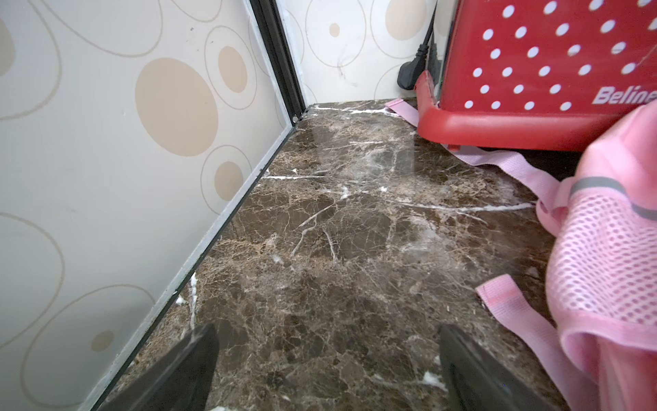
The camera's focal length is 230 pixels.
For alignment with the pink strap seen at (508, 166), is a left correction of the hand required?
no

Along the gripper's forward direction, how far do the fingertips have left to the pink strap seen at (508, 166)? Use a full sentence.
The remaining forward travel before the fingers are even with the pink strap seen at (508, 166) is 13.6 cm.

